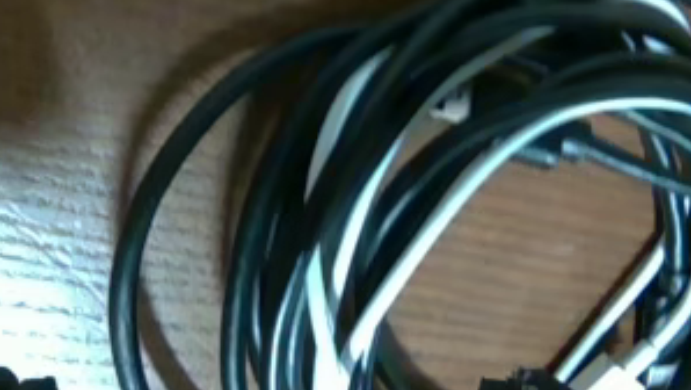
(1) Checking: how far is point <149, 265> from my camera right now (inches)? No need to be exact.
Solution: 5 inches.
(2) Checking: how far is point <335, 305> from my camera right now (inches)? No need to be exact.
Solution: 5 inches.
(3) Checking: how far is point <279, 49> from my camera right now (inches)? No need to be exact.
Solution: 5 inches.
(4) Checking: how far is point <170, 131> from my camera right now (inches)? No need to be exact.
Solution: 5 inches.
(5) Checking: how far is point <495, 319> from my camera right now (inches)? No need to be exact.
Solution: 7 inches.
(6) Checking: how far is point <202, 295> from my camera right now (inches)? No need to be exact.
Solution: 6 inches.
